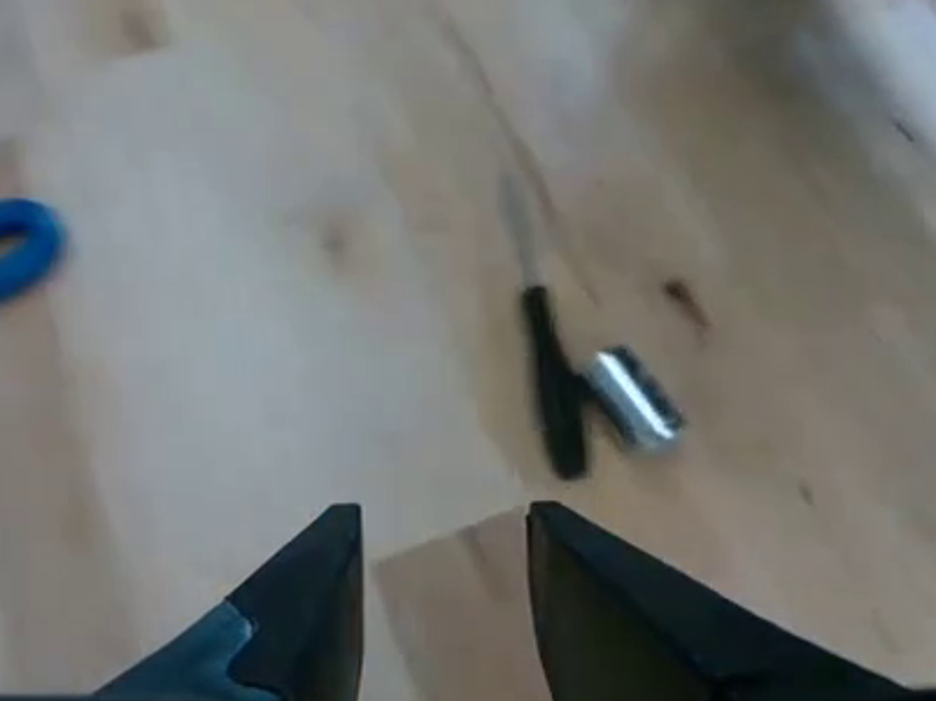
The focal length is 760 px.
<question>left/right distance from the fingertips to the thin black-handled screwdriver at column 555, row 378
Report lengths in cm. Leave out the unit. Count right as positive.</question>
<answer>+3.8</answer>
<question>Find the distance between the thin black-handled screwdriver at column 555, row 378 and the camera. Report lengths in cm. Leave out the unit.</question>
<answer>21.0</answer>
